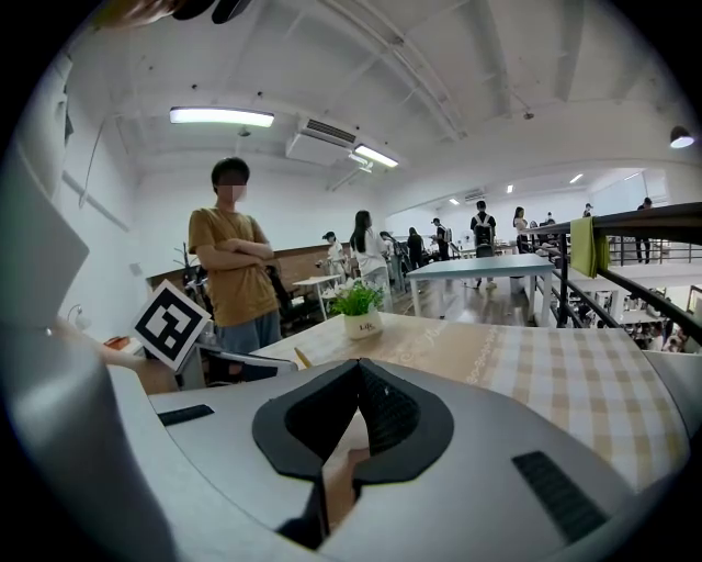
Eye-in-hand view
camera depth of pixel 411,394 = 0.06 metres
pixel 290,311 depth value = 2.30 metres
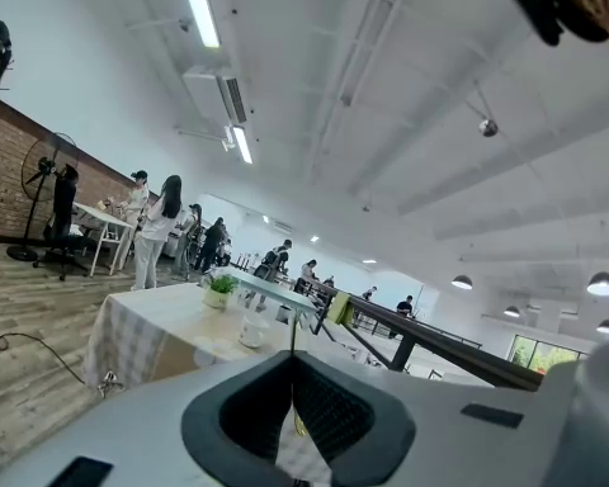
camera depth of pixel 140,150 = 2.16 metres
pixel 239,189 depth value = 4.07 metres
